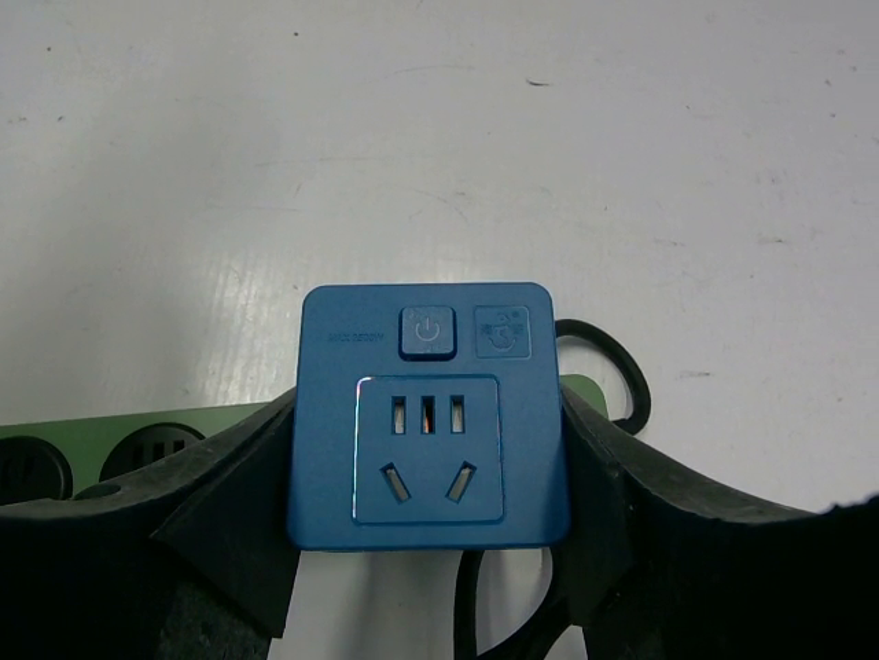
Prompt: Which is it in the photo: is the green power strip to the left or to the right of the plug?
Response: left

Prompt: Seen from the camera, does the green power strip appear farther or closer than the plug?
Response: farther

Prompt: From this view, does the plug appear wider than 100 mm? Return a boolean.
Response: False

